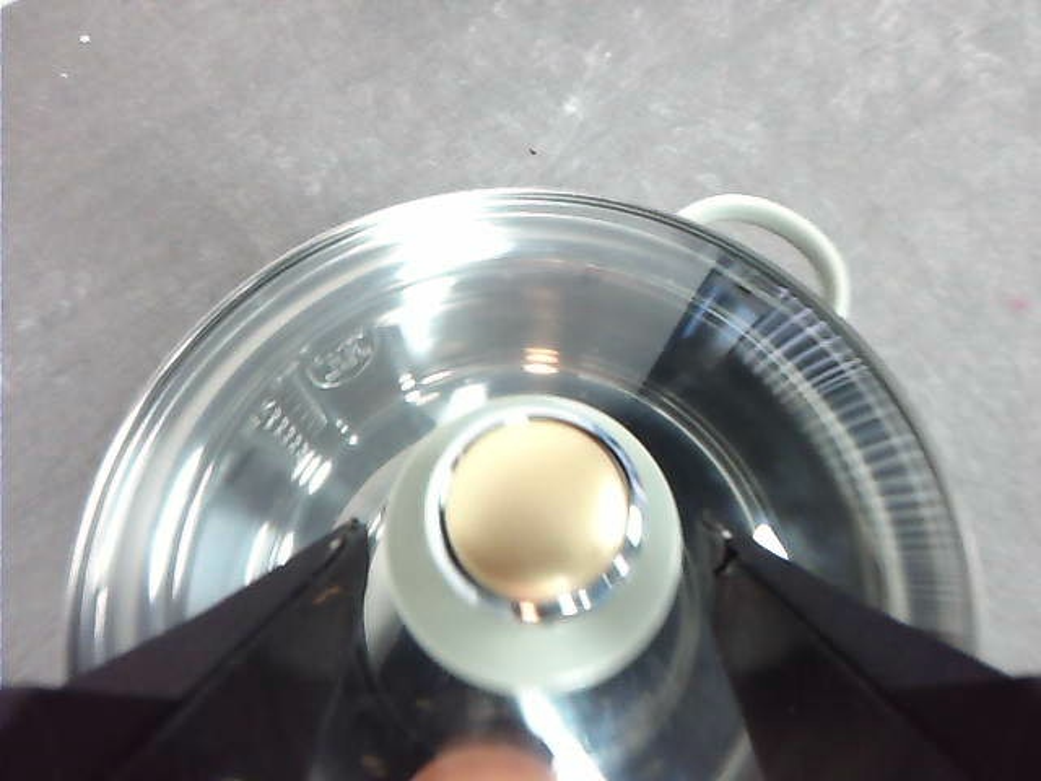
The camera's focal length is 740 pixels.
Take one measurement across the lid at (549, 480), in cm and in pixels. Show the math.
Physical size ≈ 23.8 cm
Endpoints: (147, 392), (966, 573)
Size in the image = √((966 − 147)² + (573 − 392)²) = 839 px
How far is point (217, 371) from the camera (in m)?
0.221
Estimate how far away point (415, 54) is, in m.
0.455
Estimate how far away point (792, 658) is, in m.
0.096
